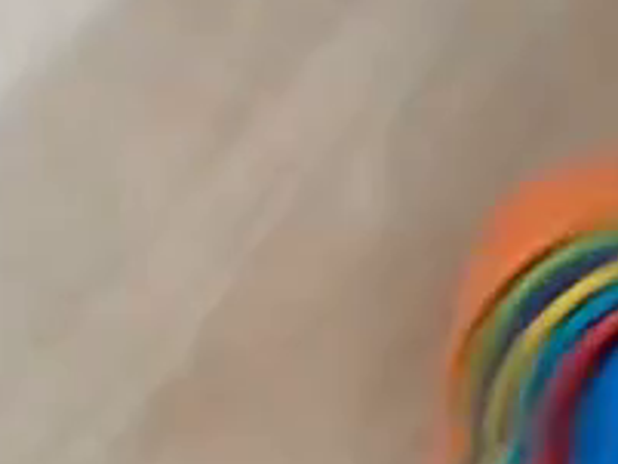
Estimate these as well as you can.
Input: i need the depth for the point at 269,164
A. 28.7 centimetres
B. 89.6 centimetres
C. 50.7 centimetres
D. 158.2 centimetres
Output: A.
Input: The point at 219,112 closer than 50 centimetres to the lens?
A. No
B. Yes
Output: B.
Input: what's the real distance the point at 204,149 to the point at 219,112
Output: 1.1 centimetres
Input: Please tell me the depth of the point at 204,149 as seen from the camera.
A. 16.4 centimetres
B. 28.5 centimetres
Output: B.
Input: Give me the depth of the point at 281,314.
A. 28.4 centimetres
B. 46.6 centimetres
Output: A.
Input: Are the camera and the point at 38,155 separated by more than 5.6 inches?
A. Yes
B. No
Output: A.
